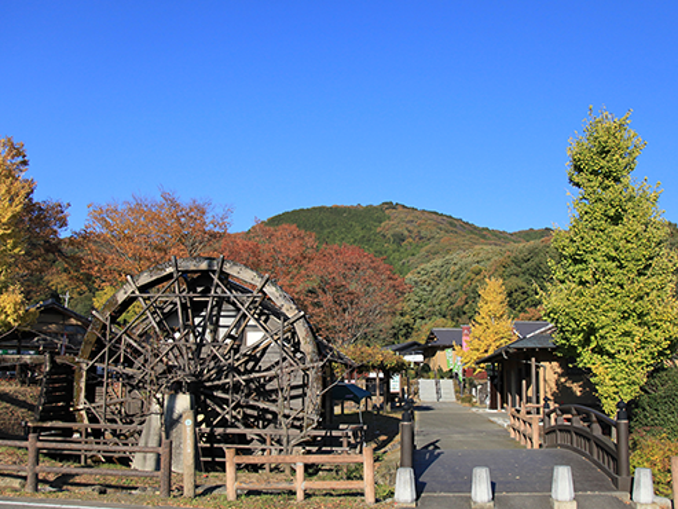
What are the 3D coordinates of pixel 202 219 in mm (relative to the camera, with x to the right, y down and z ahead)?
(-7841, -2003, 33149)

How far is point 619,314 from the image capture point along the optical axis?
584 inches

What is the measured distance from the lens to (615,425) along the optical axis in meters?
10.2

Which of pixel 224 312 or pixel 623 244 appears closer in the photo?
pixel 623 244

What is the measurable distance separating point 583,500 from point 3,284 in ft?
63.1

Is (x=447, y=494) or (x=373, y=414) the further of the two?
(x=373, y=414)

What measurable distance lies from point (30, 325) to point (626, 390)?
2076 centimetres

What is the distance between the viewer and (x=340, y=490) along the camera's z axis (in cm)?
1123

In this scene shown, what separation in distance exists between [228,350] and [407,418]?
23.0 feet

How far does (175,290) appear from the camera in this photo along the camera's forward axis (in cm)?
1636

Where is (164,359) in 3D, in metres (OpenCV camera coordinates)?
(-4.71, 2.84, 15.43)

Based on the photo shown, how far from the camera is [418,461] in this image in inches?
490

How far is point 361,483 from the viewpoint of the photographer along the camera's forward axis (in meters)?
9.17

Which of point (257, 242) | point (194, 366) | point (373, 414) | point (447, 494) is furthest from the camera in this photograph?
point (257, 242)

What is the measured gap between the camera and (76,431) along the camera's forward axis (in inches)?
704

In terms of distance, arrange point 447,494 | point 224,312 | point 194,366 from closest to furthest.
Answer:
point 447,494 → point 194,366 → point 224,312

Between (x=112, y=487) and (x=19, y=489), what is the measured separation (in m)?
1.76

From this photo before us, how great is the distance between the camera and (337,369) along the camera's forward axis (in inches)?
1067

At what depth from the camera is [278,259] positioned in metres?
36.4

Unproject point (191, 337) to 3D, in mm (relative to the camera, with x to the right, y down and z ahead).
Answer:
(-4238, 2407, 16492)

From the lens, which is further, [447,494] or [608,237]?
[608,237]

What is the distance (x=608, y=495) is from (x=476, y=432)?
36.3 ft

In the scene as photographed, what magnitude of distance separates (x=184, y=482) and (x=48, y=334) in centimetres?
2065
